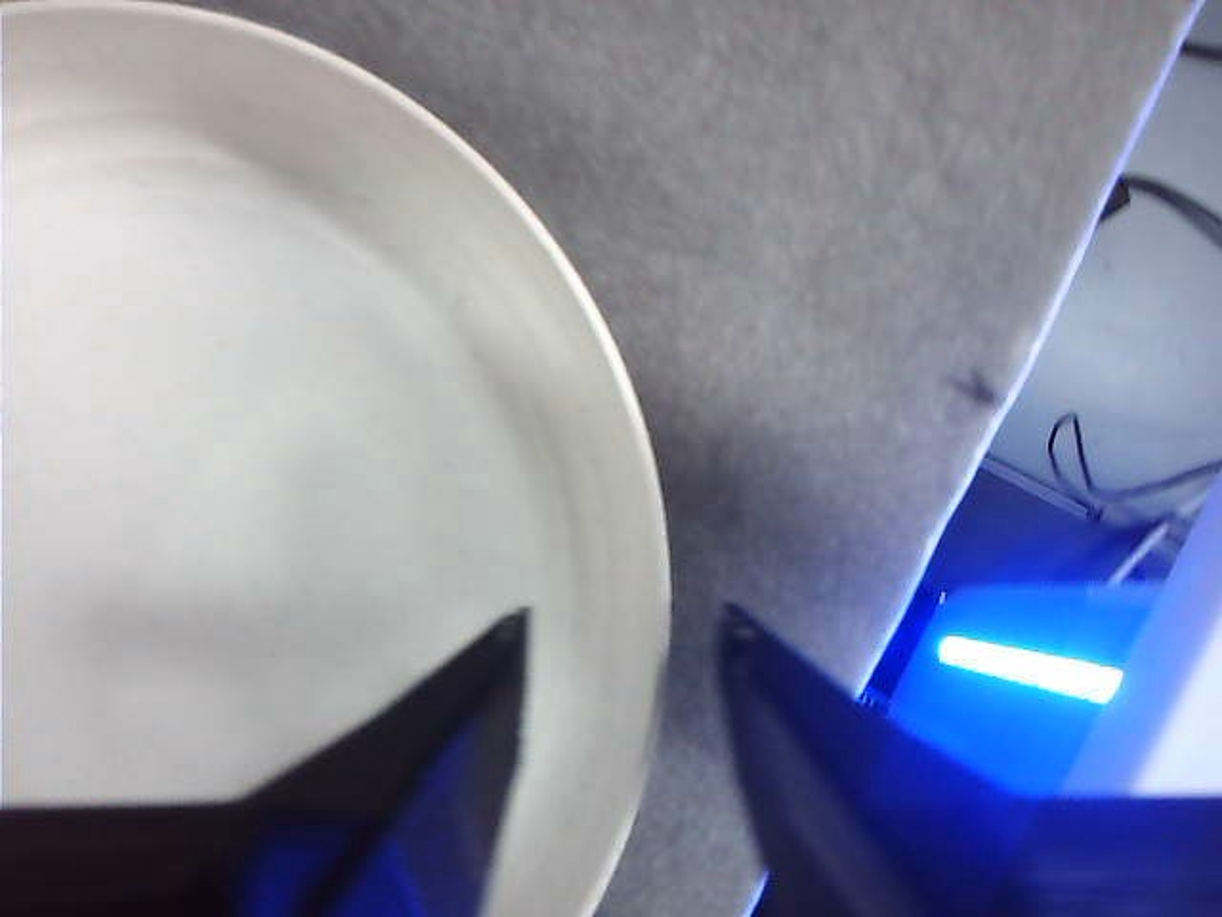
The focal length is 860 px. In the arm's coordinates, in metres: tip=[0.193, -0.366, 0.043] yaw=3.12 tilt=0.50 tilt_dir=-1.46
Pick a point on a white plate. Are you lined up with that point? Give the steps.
White plate: pixel (325, 428)
Going straight down, the gripper lands at: (633, 628)
Offset right in the image ≈ -0.061 m
Offset up in the image ≈ 0.038 m
Image right, in the arm's axes = (cos(yaw), sin(yaw)) = (cos(3.12), sin(3.12)) = (-1.000, 0.022)
Image up, in the arm's axes = (-sin(yaw), cos(yaw)) = (-0.022, -1.000)
Move = offset right * image right + offset up * image up = -0.061 * (-1.000, 0.022) + 0.038 * (-0.022, -1.000) = (0.060, -0.039) m
Goal = tip + move = (0.193, -0.366) + (0.060, -0.039) = (0.253, -0.405) m
Distance to move = sqrt(0.060^2 + (-0.039)^2) = 0.072 m
Lined up (within 0.02 m)? 0.072 >= 0.02, so no
